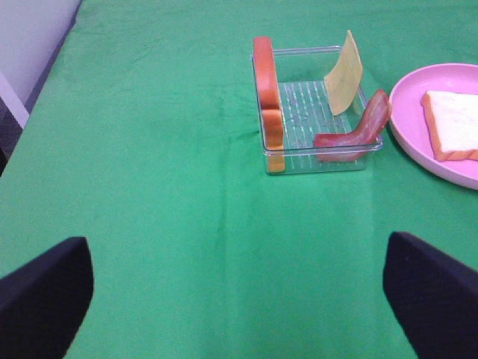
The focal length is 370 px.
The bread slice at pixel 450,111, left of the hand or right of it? Right.
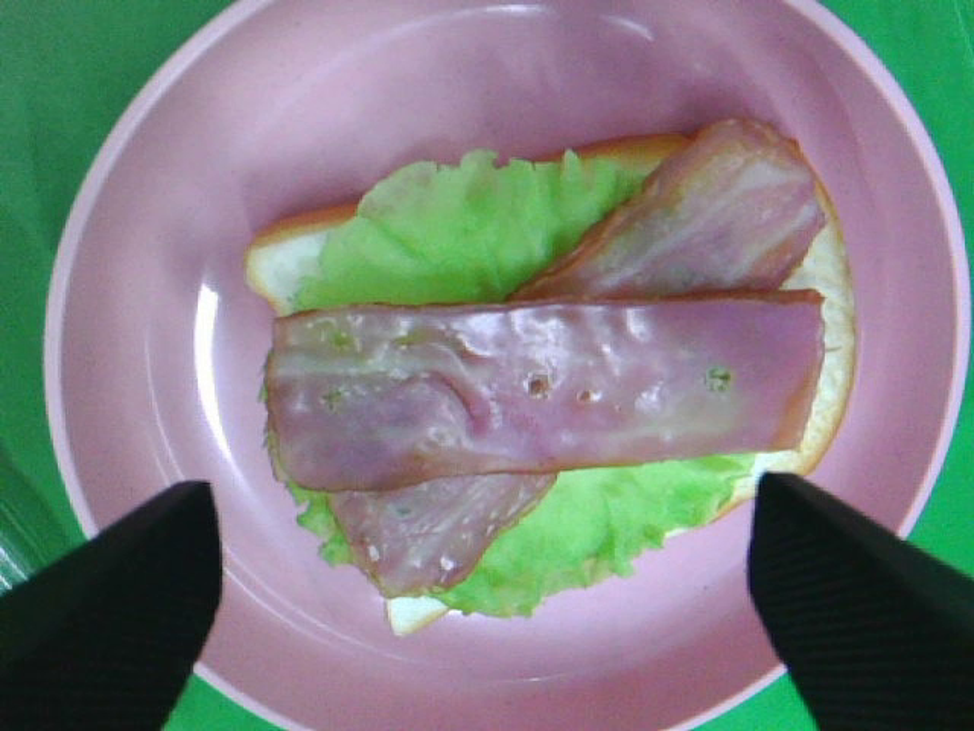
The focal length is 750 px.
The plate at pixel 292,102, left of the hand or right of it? Left.
